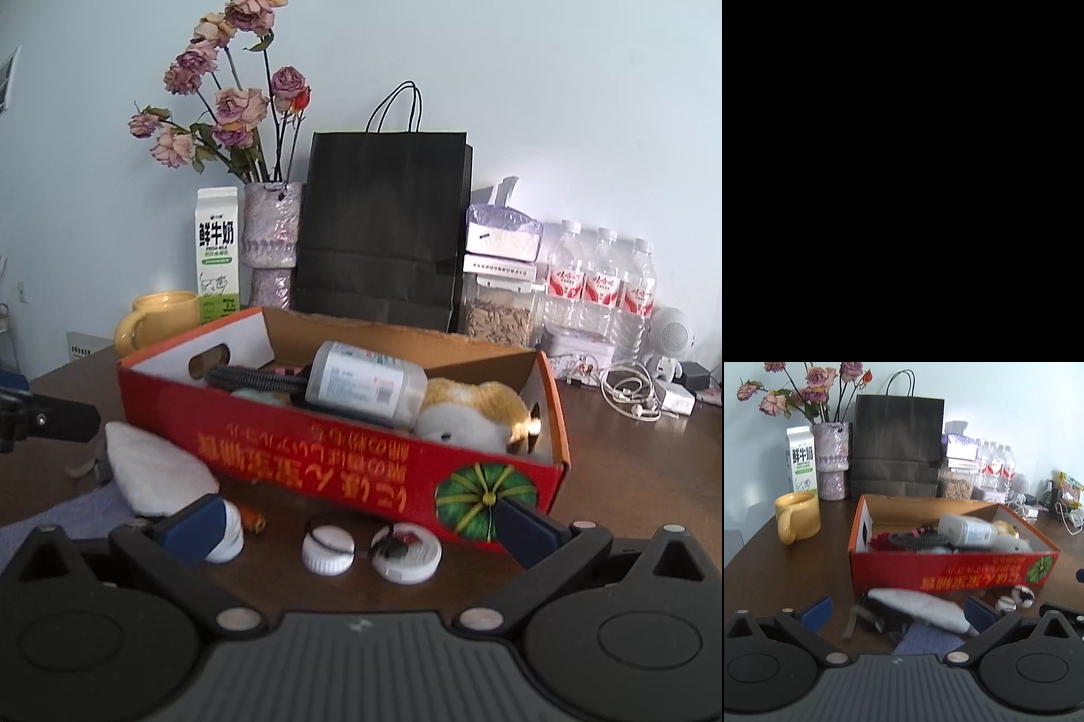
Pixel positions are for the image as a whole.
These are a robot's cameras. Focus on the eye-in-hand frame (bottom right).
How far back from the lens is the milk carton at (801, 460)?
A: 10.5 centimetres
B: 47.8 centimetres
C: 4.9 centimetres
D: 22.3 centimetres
B: 47.8 centimetres
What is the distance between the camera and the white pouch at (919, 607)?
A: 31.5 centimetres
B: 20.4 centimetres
B: 20.4 centimetres
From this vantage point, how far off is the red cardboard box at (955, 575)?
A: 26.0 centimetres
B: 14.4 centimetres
A: 26.0 centimetres
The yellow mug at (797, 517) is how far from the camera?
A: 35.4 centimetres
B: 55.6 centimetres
A: 35.4 centimetres
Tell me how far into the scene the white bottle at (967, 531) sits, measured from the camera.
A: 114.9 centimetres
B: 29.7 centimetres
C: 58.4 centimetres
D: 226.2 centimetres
B: 29.7 centimetres
